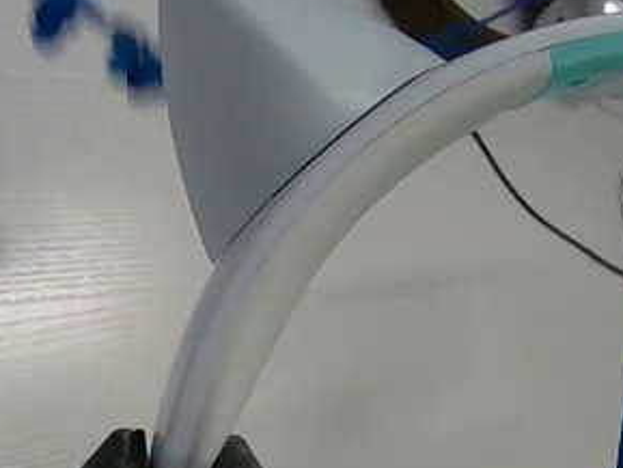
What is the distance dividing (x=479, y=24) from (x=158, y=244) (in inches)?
9.40

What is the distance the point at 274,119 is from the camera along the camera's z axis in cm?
13.0

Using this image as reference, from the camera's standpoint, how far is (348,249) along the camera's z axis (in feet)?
1.44

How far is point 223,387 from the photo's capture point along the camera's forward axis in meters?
0.12

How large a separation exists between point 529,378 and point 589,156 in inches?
7.29

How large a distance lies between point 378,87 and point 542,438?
0.39m

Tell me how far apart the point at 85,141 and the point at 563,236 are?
322mm

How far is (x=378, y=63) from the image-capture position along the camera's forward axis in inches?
5.22

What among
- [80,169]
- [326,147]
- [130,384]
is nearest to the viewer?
[326,147]

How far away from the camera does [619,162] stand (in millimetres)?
623

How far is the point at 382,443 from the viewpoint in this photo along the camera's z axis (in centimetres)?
40.7

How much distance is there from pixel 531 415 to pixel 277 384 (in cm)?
17.3

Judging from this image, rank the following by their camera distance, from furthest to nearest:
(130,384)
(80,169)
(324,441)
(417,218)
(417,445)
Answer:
(417,218) > (417,445) > (324,441) > (80,169) > (130,384)

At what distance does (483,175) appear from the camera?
1.731 feet

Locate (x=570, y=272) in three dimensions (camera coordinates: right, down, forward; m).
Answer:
(0.159, 0.026, 0.546)

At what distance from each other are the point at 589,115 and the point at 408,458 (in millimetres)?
313

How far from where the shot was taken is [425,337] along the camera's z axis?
17.72 inches

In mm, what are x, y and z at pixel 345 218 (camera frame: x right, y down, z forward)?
(5, -2, 123)

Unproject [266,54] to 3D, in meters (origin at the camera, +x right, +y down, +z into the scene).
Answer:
(-0.007, -0.026, 0.132)

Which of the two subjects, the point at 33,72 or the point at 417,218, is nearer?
the point at 33,72

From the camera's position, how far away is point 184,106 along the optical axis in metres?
0.14

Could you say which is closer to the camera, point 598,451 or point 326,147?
point 326,147

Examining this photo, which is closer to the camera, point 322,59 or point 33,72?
point 322,59
